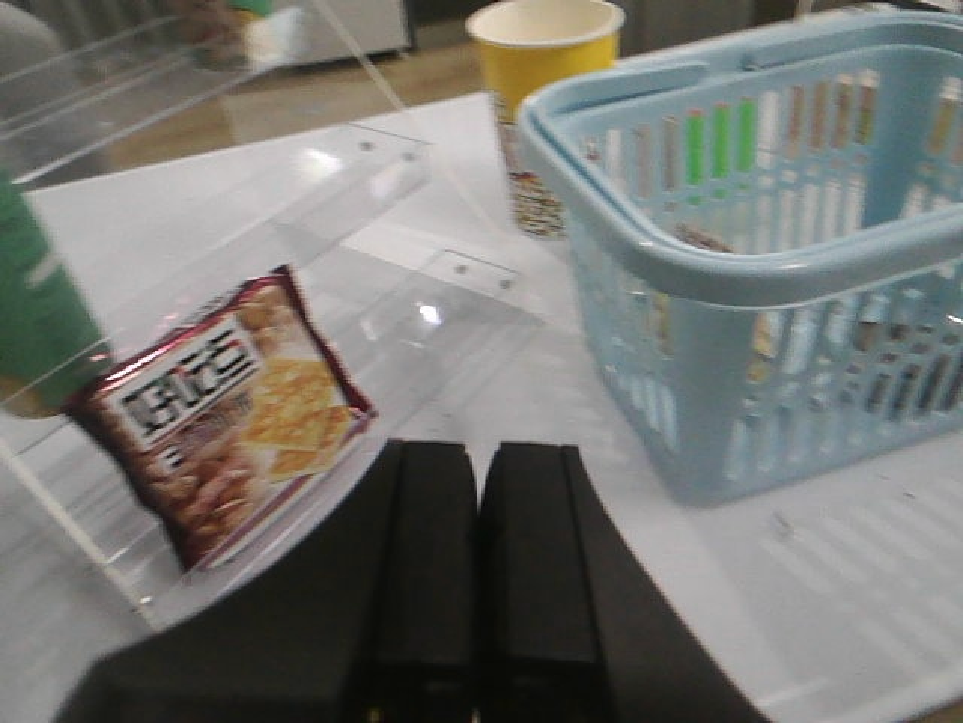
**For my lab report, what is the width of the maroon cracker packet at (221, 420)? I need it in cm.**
13.3 centimetres

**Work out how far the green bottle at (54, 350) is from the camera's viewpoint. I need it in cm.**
37.6 centimetres

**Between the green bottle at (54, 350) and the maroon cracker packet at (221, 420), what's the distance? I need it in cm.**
8.8 centimetres

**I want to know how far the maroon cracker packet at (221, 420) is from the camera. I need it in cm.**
40.2 centimetres

